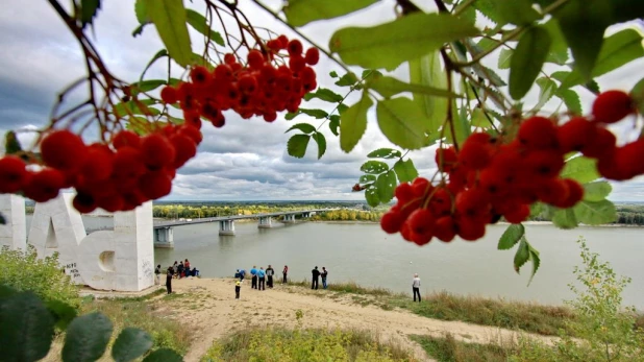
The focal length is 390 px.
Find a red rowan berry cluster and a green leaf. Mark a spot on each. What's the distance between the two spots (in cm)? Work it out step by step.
Red rowan berry cluster: pixel (512, 174), depth ≈ 11.7 cm
Green leaf: pixel (398, 40), depth ≈ 11.9 cm
Difference across the image ≈ 5.4 cm
Depth difference = 11.9 − 11.7 = 0.2 cm
Distance = √(difference across the image² + depth difference²) = √(5.4² + 0.2²) = 5.4 cm
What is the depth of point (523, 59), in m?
0.12
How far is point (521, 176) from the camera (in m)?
0.12
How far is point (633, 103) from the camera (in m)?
0.11
